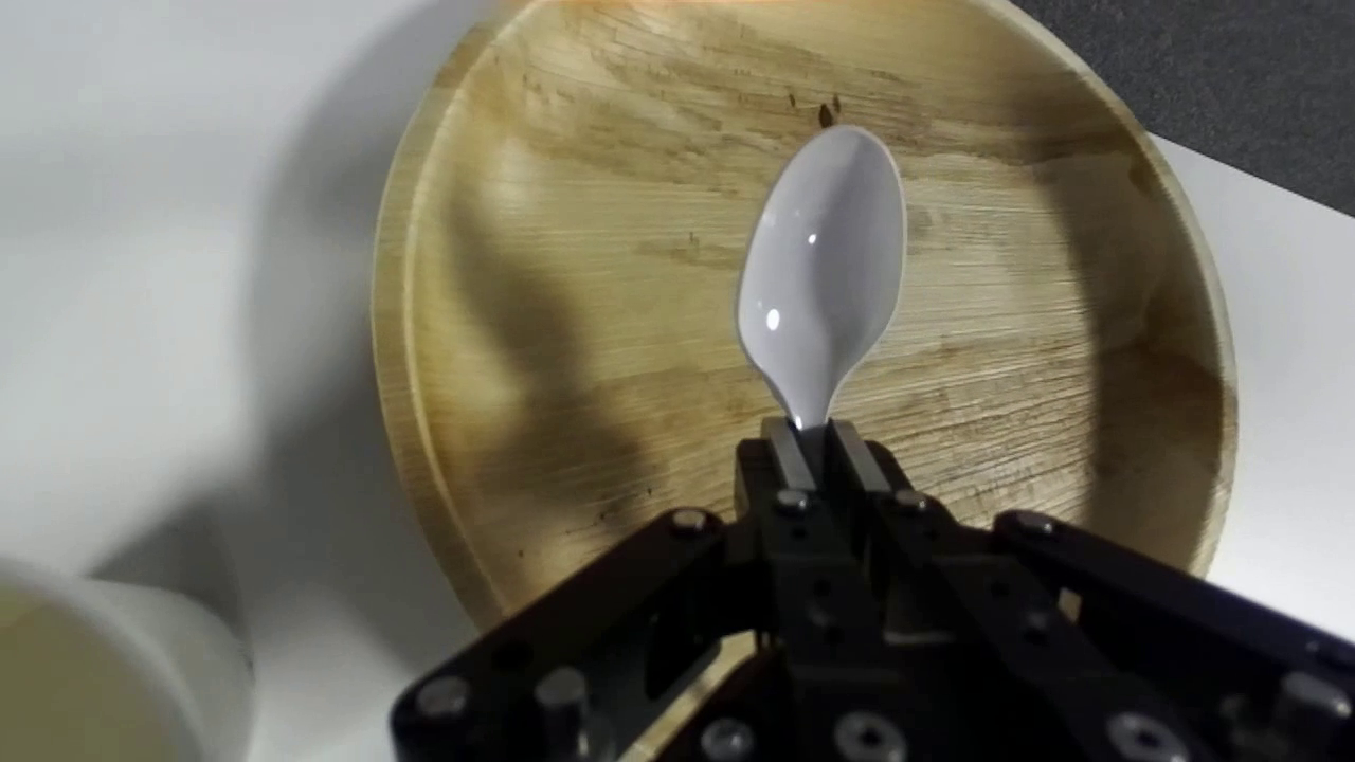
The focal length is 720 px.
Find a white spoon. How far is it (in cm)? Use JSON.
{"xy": [826, 249], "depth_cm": 16.8}
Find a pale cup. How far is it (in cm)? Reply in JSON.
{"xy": [206, 677], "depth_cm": 14.5}
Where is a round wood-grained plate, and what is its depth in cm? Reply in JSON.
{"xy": [995, 253], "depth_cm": 24.3}
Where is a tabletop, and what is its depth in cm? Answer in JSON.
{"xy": [126, 265], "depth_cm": 16.3}
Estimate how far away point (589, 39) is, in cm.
20.3
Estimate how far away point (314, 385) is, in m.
0.17
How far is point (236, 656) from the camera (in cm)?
15.5
